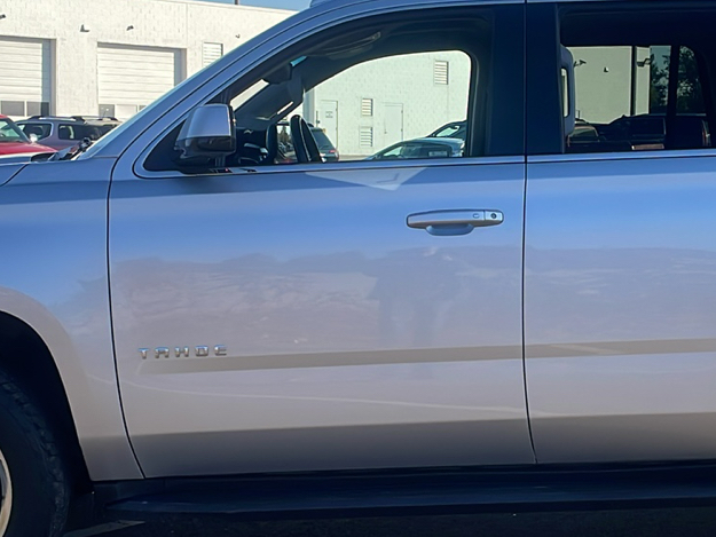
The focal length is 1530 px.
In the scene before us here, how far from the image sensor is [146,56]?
61.3 metres

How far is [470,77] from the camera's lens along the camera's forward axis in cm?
497

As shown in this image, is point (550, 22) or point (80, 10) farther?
point (80, 10)

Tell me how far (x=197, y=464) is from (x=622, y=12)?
6.60 ft

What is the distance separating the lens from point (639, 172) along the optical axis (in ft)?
15.4

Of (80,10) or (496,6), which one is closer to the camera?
(496,6)

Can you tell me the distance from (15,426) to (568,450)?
169 cm

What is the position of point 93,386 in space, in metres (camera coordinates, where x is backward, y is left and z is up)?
(-4.73, 0.80, -0.36)

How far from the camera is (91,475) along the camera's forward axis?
4.86m

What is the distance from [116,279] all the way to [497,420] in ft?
4.07

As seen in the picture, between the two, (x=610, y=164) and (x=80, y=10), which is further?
(x=80, y=10)

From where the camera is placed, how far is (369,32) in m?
5.00

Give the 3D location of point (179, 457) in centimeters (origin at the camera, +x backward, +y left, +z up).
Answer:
(-480, 55, -59)

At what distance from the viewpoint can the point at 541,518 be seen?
6098 millimetres

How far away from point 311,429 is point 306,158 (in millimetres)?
870

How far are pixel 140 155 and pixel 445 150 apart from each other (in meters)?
0.95

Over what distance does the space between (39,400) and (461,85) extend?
1693mm

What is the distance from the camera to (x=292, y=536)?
19.3 feet

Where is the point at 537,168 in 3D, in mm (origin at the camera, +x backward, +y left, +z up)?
(-4720, -558, 309)

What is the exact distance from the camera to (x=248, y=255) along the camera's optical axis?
184 inches

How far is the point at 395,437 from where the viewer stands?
15.5ft
